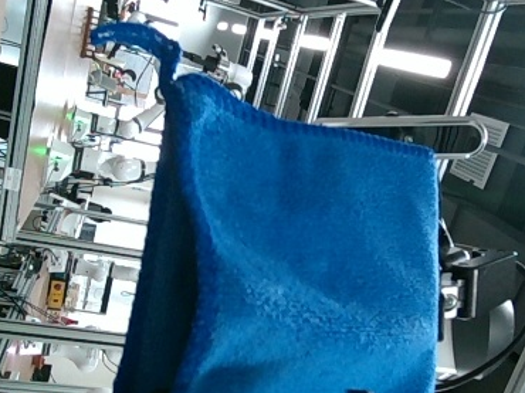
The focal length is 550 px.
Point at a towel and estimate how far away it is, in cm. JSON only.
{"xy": [291, 311], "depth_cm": 15.0}
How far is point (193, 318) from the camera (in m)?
0.14
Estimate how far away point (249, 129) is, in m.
0.16
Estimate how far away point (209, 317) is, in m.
0.14
